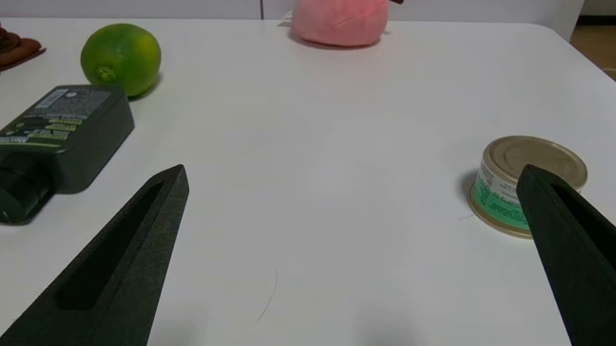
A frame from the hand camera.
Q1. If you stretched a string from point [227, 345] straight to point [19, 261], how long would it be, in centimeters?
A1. 14.6 centimeters

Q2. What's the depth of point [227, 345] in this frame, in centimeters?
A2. 21.1 centimeters

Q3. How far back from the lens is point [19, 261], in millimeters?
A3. 259 millimeters

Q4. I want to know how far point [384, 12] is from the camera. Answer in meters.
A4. 0.534 meters

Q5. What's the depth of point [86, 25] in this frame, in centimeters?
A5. 61.6 centimeters

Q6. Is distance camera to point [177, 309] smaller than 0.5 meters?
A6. yep

